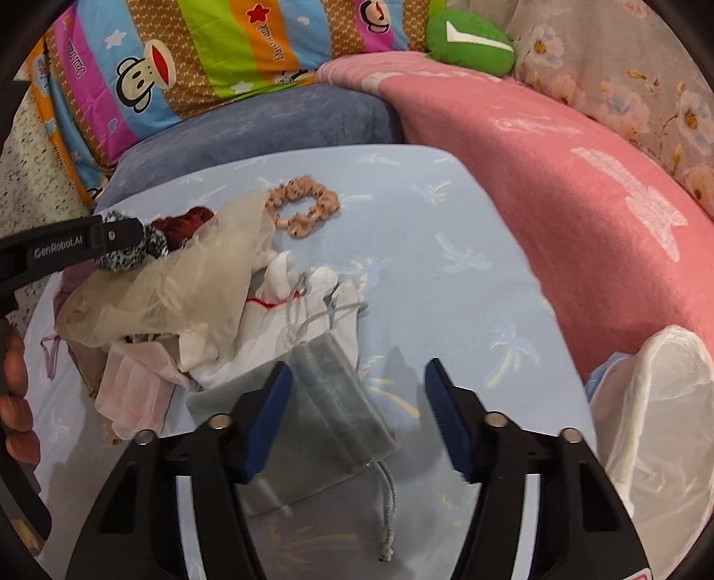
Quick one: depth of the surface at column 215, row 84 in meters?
0.539 m
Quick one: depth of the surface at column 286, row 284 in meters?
0.170 m
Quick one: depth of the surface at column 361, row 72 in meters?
0.549 m
